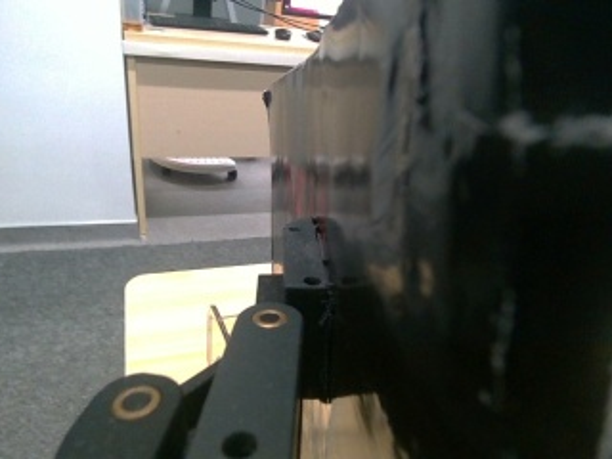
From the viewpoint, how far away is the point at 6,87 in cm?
119.7

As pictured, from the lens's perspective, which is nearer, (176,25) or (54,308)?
(54,308)

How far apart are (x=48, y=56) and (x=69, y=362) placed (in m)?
0.896

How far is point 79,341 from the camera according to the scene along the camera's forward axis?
1.140 meters

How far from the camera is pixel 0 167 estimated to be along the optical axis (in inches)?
51.46

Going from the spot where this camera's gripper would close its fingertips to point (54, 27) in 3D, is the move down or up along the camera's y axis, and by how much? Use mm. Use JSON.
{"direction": "up", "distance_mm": 597}

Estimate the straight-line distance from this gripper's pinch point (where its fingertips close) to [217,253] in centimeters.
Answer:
150.8

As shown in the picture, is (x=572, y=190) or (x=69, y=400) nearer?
(x=572, y=190)

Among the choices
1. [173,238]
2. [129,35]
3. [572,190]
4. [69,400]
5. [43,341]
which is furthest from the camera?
[173,238]

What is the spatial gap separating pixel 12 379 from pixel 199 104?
1002mm

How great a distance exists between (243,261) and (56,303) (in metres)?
0.637

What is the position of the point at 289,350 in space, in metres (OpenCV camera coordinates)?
(-0.003, 0.019, 0.066)

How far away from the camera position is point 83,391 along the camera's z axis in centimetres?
101.3

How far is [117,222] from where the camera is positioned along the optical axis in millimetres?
1537

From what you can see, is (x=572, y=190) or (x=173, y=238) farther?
(x=173, y=238)

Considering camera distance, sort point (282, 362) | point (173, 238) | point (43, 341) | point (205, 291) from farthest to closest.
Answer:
point (173, 238), point (43, 341), point (205, 291), point (282, 362)

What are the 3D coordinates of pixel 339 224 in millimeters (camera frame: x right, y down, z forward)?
(7, -1, 90)

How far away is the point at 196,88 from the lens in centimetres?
140.9

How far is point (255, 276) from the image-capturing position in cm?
52.6

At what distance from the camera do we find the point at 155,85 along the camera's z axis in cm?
135.5

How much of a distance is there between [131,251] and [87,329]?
397 mm

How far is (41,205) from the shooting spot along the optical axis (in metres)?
1.418

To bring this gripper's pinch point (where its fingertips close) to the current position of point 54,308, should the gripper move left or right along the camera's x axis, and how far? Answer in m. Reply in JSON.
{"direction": "left", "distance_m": 0.779}

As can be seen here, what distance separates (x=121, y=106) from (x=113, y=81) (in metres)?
0.081

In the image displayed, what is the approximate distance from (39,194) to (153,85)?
55.7 centimetres

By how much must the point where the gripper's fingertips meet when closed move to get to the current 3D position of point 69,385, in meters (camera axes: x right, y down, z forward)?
(-0.607, 0.391, 0.907)

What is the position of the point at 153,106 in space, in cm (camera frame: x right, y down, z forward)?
(-52.1, -42.2, 138.8)
